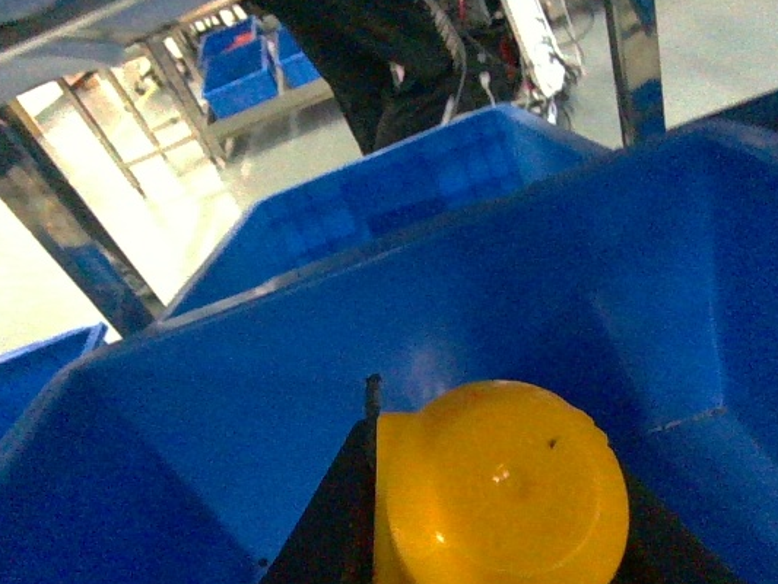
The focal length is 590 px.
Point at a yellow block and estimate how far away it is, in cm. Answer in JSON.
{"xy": [504, 510], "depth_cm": 6.3}
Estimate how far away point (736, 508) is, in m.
0.292
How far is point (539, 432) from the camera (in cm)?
6.7
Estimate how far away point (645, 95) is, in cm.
64.6
